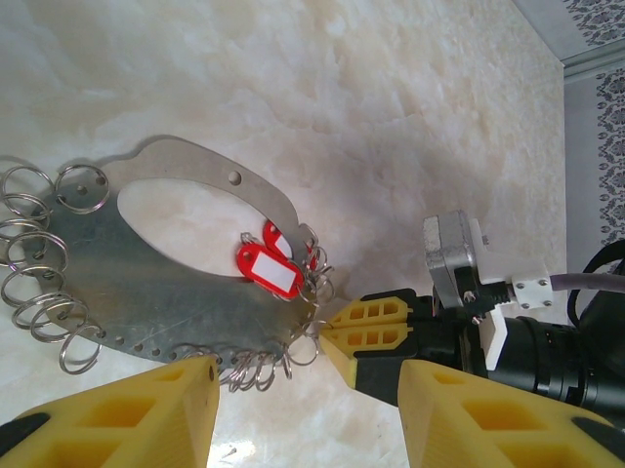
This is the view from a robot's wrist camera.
how far away is the curved silvery metal plate seen at (127, 283) from the camera in this shot
[centimeters] Answer: about 19.3 cm
Distance from camera: which is greater, the point at (487, 255) or the point at (377, 223)? Answer: the point at (377, 223)
How far does the point at (482, 23) sit from the point at (119, 20) (centimeters)? Answer: about 46.4 cm
